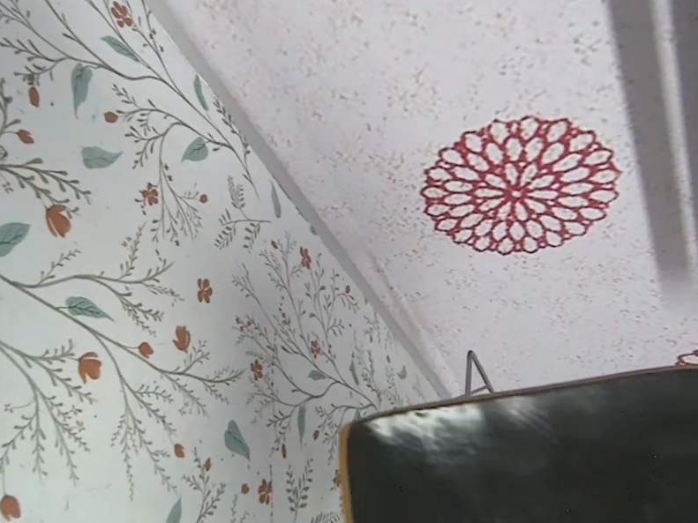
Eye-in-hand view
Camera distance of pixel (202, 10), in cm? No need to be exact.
45 cm
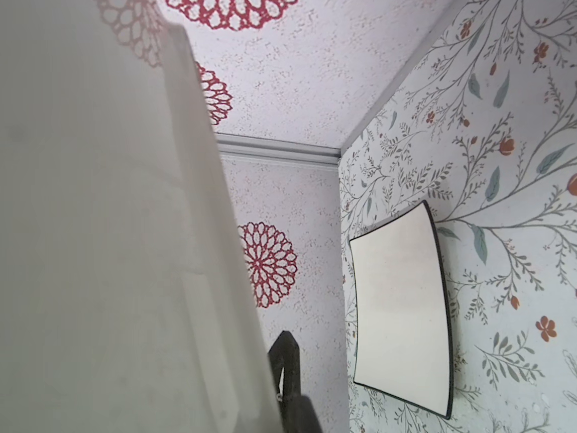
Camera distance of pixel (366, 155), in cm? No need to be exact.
61 cm
